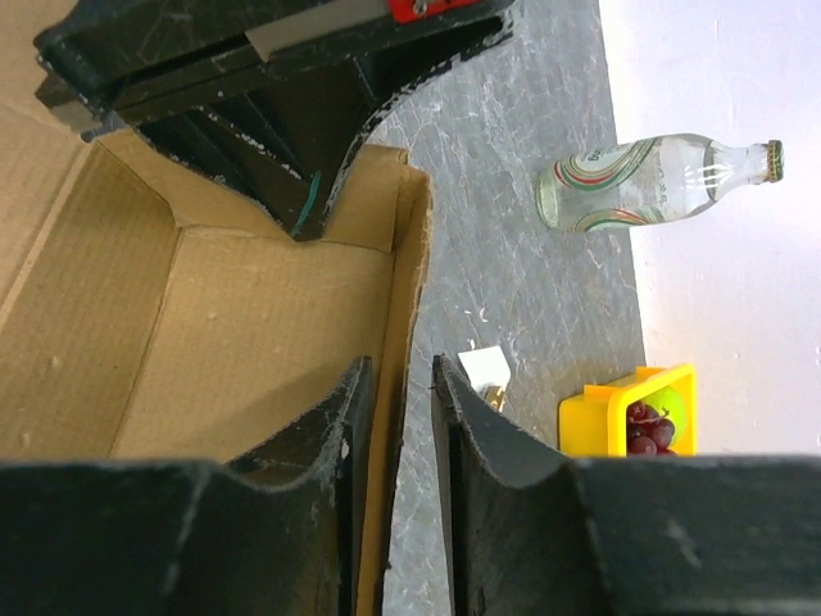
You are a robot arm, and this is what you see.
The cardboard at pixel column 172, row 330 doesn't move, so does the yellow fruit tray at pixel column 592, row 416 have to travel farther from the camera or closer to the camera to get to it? closer
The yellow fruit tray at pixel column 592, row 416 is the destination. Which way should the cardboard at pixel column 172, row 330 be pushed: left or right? right
